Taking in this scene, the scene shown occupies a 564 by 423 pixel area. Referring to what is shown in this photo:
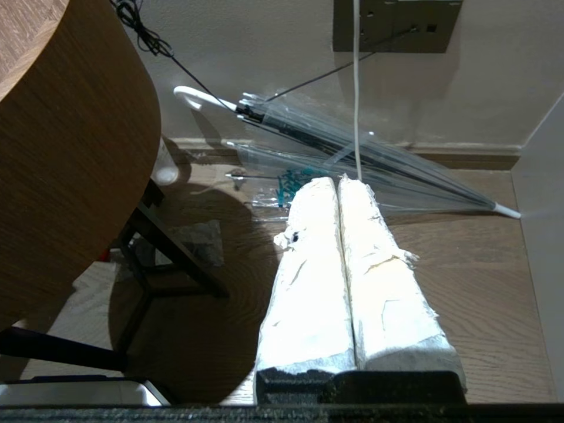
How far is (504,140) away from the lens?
748 mm

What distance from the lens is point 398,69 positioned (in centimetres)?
61.2

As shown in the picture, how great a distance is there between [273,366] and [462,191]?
768 millimetres

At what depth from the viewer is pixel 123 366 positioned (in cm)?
70.0

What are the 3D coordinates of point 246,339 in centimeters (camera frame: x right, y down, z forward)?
(-6.6, 24.2, 71.4)

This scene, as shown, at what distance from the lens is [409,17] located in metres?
0.52

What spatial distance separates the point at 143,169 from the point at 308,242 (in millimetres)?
297

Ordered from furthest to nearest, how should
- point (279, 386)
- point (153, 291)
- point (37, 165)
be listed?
point (153, 291) > point (37, 165) > point (279, 386)

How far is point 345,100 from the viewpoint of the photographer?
69.1 cm

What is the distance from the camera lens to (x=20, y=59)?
23.2 centimetres

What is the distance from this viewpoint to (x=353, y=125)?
0.73m

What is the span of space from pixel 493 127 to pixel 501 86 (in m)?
0.12

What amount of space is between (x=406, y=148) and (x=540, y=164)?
10.00 inches

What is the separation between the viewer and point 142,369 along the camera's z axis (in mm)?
715

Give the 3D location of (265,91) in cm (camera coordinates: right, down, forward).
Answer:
(-2.9, -21.7, 69.4)

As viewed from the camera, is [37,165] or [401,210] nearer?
[37,165]

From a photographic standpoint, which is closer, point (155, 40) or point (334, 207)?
point (334, 207)

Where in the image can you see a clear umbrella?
(365, 146)
